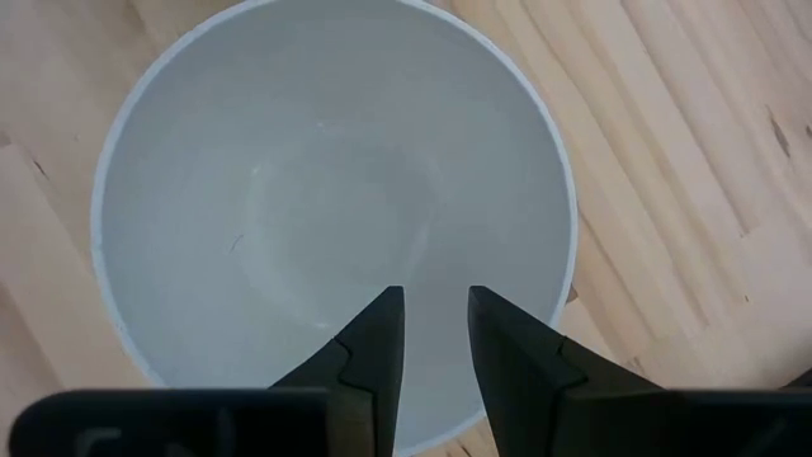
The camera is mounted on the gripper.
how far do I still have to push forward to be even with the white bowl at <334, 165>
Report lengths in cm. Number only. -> 12.6
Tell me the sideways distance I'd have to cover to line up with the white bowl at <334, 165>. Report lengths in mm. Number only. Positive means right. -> -48
